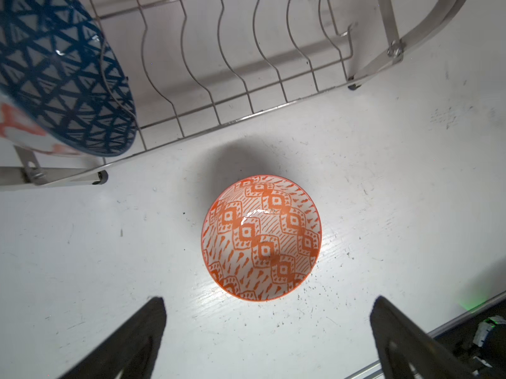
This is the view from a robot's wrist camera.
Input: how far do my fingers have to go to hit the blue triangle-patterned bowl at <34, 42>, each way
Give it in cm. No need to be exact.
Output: 16 left / 10 up / 12 forward
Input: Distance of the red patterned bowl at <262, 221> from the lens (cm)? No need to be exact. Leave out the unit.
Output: 26
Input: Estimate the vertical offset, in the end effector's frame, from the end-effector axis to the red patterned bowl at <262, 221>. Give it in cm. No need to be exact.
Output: 6 down
